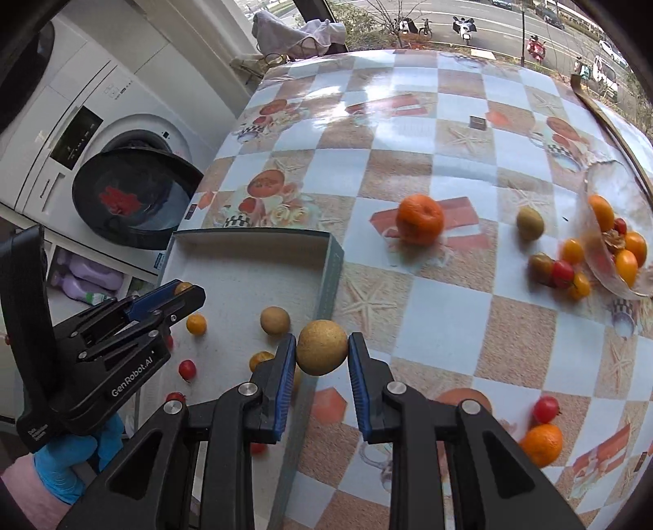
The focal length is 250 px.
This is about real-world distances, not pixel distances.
The straight-line distance between pixel (415, 111) and pixel (382, 248) is 18.4 centimeters.
The distance between the lens and pixel (440, 385) is 15.6 centimeters.
The vector from pixel (440, 385) to pixel (127, 334) has a length of 21.2 centimeters.
The camera is separated from pixel (127, 334) by 11.5 centimeters.
Between pixel (130, 186) and pixel (392, 361), the distance is 68.4 centimeters.
